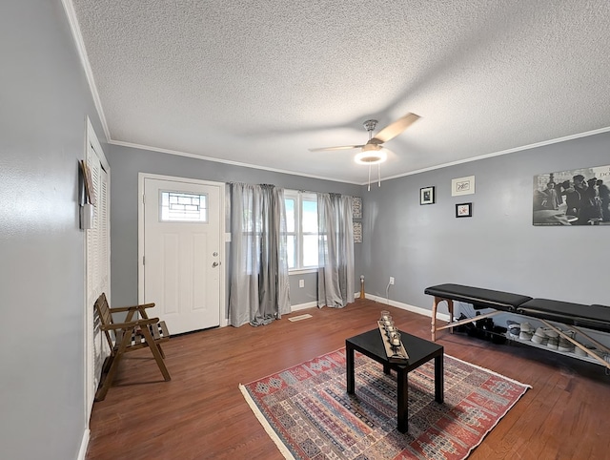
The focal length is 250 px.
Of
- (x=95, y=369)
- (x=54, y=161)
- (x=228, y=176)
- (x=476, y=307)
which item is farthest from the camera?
(x=228, y=176)

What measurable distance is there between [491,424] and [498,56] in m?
2.42

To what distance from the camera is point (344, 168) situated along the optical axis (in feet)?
13.3

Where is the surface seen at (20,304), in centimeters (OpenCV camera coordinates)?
(-85, 22, 75)

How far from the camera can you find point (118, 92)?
190 cm

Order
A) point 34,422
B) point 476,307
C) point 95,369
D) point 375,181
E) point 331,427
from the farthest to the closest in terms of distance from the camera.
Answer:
point 375,181
point 476,307
point 95,369
point 331,427
point 34,422

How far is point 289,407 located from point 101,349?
6.12 ft

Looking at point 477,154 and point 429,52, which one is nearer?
point 429,52

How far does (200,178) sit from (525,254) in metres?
4.30

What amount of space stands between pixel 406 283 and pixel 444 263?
2.57ft

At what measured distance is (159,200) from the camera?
10.3 feet

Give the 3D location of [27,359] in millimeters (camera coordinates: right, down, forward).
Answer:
(-877, 408, 787)

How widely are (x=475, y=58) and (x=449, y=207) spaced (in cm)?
268

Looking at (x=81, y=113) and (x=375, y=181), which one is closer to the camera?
(x=81, y=113)

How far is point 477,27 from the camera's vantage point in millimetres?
1310

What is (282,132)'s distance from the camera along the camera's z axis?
2605 mm

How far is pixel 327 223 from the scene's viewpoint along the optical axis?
15.0 feet

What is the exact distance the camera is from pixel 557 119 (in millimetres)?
2344

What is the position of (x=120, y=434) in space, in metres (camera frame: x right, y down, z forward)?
(-1.24, 1.37, 1.67)

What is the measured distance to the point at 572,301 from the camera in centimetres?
274

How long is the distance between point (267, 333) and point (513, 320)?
10.3ft

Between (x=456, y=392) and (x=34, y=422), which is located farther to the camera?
(x=456, y=392)

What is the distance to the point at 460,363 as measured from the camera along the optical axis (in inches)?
101
